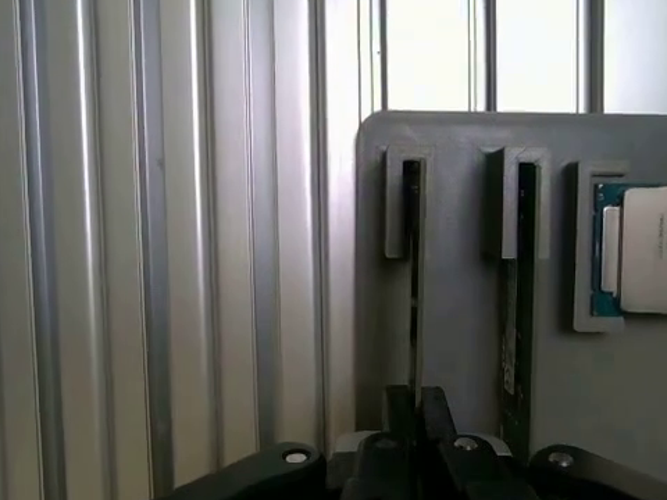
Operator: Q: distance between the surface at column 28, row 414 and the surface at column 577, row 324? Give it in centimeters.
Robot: Approximately 19.6 centimeters.
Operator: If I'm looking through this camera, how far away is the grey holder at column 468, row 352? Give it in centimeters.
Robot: Approximately 18.8 centimeters.
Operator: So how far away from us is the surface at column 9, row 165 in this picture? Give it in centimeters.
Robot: Approximately 20.0 centimeters.
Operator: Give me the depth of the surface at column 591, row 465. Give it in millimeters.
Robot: Approximately 96 millimeters.
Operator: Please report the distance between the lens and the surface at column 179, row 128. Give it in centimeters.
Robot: Approximately 19.7 centimeters.
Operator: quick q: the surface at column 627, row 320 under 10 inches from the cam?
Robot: Yep.
